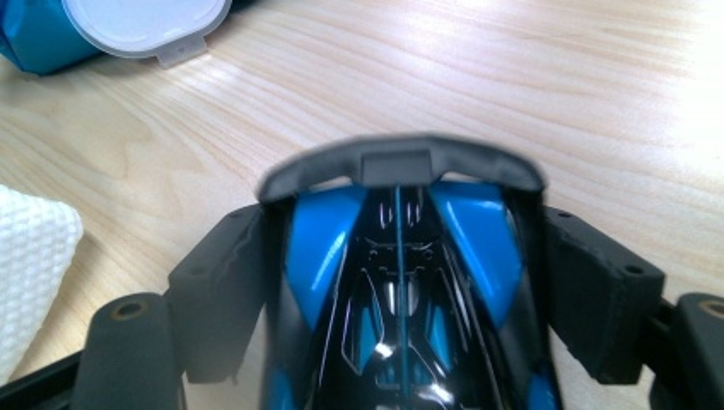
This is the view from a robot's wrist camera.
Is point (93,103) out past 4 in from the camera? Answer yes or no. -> yes
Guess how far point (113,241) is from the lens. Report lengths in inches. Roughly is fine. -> around 6 in
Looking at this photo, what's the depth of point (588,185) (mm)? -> around 132 mm
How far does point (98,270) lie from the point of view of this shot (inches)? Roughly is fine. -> around 6 in
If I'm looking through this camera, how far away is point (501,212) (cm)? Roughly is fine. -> around 8 cm
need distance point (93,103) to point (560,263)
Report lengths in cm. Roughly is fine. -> around 24 cm
